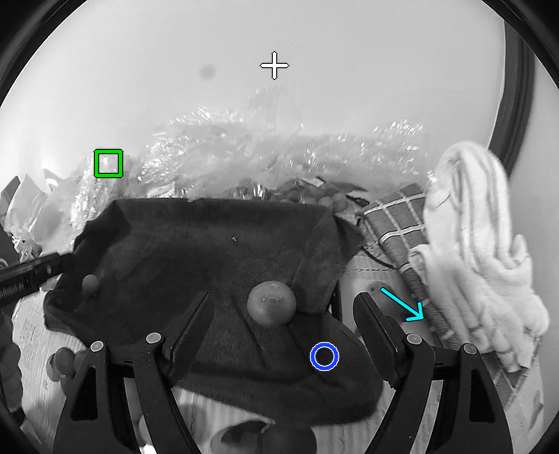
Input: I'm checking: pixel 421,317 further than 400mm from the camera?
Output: No
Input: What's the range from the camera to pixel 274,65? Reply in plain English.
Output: Pixel 274,65 sits 243mm from the camera.
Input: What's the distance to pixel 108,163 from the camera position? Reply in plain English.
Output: Looking through the camera, pixel 108,163 is about 268mm away.
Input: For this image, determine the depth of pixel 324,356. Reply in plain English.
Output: The estimated depth of pixel 324,356 from the camera is 147mm.
